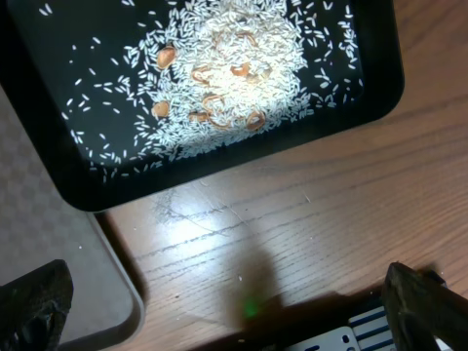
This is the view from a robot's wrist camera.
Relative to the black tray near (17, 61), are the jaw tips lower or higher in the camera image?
Lower
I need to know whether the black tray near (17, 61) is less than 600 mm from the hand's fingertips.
Yes
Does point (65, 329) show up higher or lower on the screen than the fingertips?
Lower
